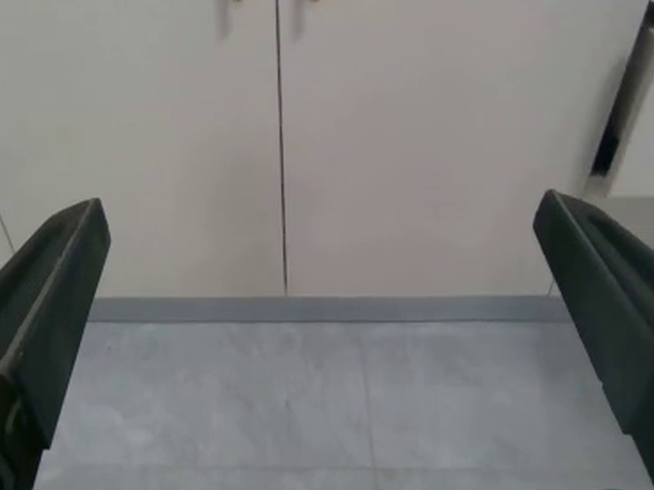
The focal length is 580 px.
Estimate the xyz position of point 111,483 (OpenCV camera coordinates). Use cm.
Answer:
(-29.9, 33.0, 77.1)

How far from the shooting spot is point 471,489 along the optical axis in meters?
0.79

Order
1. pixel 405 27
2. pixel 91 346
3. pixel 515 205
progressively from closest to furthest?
pixel 405 27 < pixel 515 205 < pixel 91 346

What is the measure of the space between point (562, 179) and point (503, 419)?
36.5 cm

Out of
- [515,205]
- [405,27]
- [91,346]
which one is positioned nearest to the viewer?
[405,27]

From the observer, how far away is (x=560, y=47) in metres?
0.68

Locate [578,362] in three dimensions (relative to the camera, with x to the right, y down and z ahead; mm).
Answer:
(410, 193, 975)

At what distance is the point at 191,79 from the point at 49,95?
180 millimetres

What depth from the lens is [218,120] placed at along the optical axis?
71.4cm

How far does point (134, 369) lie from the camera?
937 mm

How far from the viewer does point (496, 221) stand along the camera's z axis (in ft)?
2.75

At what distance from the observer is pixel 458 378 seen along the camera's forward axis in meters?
0.94

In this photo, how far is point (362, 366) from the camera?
3.144 ft

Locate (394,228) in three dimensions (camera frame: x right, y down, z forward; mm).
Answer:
(95, -23, 840)

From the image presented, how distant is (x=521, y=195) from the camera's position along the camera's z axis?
80.8 cm

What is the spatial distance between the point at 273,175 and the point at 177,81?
0.576ft

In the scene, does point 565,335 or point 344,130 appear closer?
point 344,130

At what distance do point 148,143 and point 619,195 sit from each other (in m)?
0.64

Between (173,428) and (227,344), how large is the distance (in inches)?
7.23

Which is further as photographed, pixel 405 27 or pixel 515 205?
pixel 515 205

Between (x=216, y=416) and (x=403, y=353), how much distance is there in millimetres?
326

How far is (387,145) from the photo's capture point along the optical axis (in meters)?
0.75
